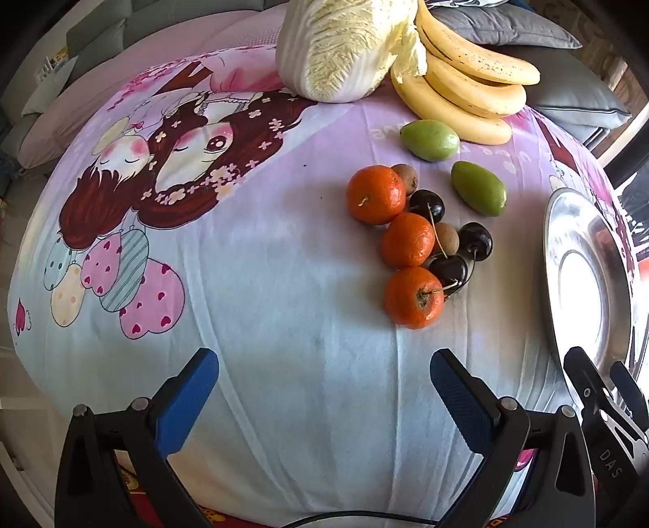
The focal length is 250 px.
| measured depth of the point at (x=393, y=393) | 13.8 cm. |
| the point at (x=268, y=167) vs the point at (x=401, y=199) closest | The point at (x=401, y=199). |
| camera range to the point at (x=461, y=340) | 14.7 cm. |
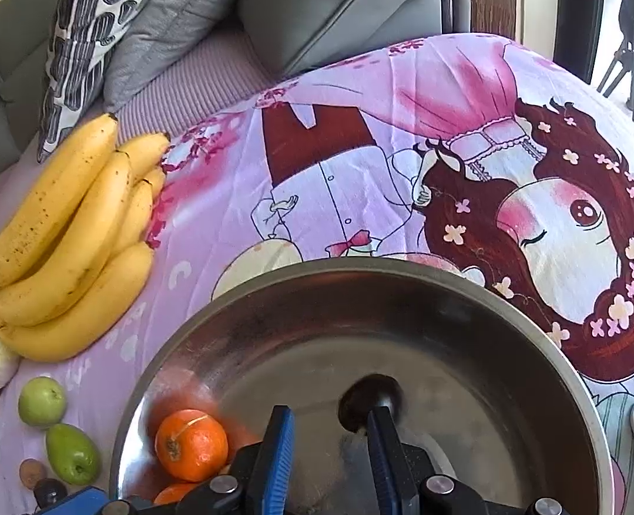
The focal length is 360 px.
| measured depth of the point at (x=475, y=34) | 32.3 cm. |
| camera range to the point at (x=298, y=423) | 16.3 cm. |
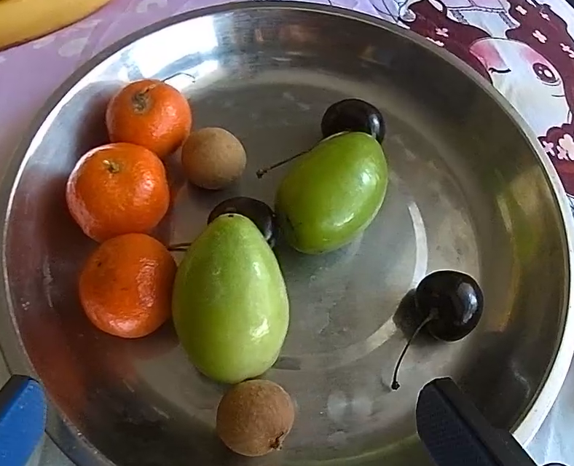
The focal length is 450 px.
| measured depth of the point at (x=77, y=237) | 16.7 cm. |
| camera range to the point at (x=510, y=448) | 7.5 cm. |
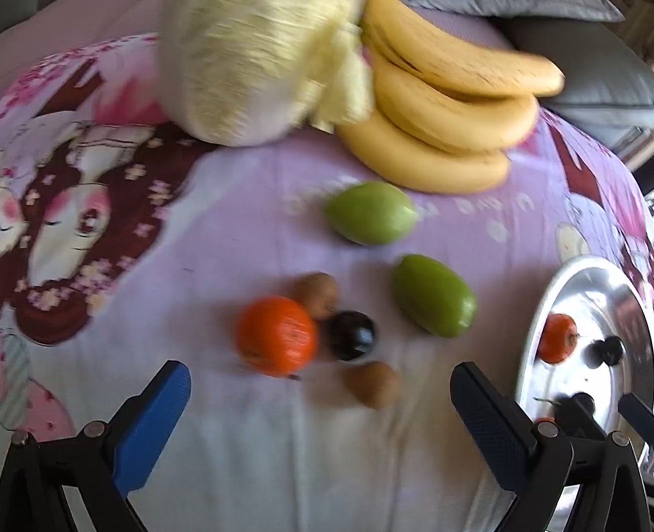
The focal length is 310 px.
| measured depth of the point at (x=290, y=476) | 13.6 cm. |
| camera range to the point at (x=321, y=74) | 12.7 cm. |
